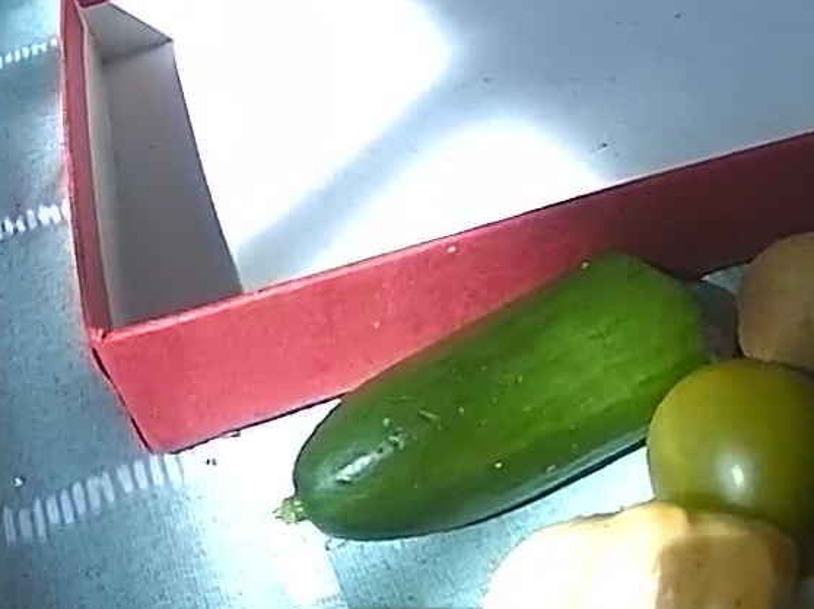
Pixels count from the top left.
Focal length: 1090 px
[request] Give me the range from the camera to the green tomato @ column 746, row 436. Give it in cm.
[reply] 16.4 centimeters
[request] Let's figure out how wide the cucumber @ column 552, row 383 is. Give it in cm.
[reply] 3.1 centimeters
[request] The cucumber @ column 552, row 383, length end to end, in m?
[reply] 0.077 meters
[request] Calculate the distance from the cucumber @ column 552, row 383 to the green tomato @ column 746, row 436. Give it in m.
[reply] 0.034 meters
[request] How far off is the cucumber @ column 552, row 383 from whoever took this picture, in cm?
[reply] 17.9 centimeters
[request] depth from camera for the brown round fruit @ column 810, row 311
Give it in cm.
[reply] 19.4 centimeters
